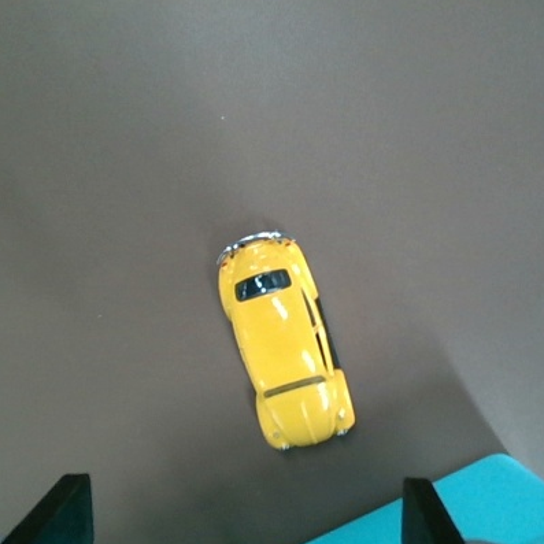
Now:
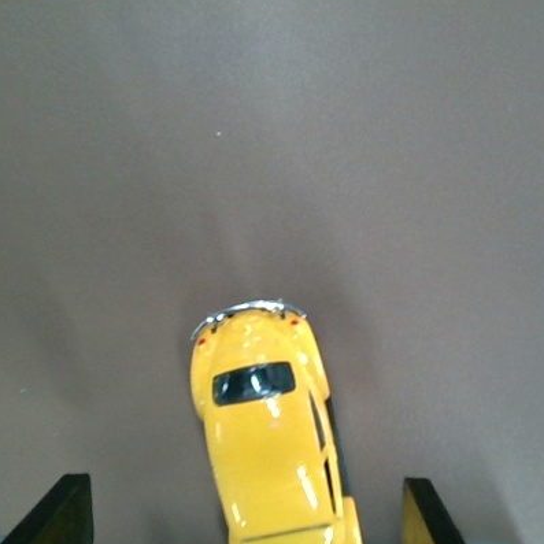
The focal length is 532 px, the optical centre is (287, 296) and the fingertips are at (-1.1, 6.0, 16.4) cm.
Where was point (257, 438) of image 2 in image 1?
[268, 321]
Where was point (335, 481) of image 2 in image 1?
[325, 351]
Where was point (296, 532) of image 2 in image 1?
[301, 385]
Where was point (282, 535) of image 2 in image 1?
[292, 388]
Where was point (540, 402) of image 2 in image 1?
[472, 289]
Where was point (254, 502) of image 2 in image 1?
[269, 365]
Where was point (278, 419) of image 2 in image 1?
[282, 307]
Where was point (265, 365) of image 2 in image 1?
[269, 272]
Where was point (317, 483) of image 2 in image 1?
[312, 351]
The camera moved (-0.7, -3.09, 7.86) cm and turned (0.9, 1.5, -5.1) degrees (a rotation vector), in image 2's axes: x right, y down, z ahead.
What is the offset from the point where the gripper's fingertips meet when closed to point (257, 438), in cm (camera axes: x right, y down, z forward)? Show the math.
Same point in image 1: (268, 321)
Lens distortion: small
Corrected for the turn = (268, 321) rotated by (-0.9, -1.5, 5.1) degrees = (252, 327)
Parallax in y = 327 − 438 = -111 px
Pixels from centre = 327 − 296 = 31 px
Depth = (focal length × move down − pixels from centre × move ahead) / parallax = (532 × (-3.09) − 31 × 7.86) / (-111) = (-1643.88 − 243.66) / (-111) = -1887.54 / (-111) = 17.0 cm
Right of the camera = (x − centre x) × depth / focal length = (257 − 287) × 17.0 / 532 = -1.0 cm
Down from the camera = (y − centre y) × depth / focal length = (438 − 296) × 17.0 / 532 = 4.5 cm
Offset = (right, down, depth) − fingertips = (-1.0, 4.5, 17.0) − (-1.1, 6.0, 16.4) = (0.1, -1.5, 0.6) cm
Between the fingers? maybe
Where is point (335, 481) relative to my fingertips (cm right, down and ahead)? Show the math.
Same point in image 1: (325, 351)
Lens distortion: small
Corrected for the turn = (325, 351) rotated by (-0.9, -1.5, 5.1) degrees = (306, 362)
Parallax in y = 362 − 481 = -119 px
Pixels from centre = 362 − 296 = 66 px
Depth = (focal length × move down − pixels from centre × move ahead) / parallax = (532 × (-3.09) − 66 × 7.86) / (-119) = (-1643.88 − 518.76) / (-119) = -2162.64 / (-119) = 18.2 cm
Right of the camera = (x − centre x) × depth / focal length = (335 − 287) × 18.2 / 532 = 1.6 cm
Down from the camera = (y − centre y) × depth / focal length = (481 − 296) × 18.2 / 532 = 6.3 cm
Offset = (right, down, depth) − fingertips = (1.6, 6.3, 18.2) − (-1.1, 6.0, 16.4) = (2.7, 0.3, 1.8) cm
Between the fingers? no
